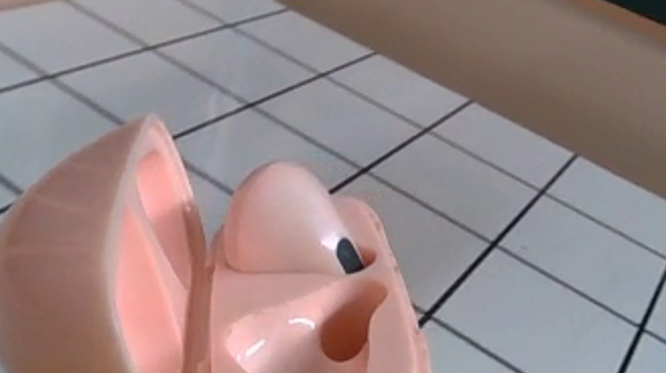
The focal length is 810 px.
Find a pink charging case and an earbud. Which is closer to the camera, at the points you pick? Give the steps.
Pink charging case: at (122, 325), depth ≈ 6.3 cm
Earbud: at (285, 228), depth ≈ 8.4 cm
Comparison: 6.3 < 8.4
Answer: pink charging case
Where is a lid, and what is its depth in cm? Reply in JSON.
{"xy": [96, 260], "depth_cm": 6.4}
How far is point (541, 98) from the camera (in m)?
0.733
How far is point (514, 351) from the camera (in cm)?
42.8
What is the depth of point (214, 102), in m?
0.574
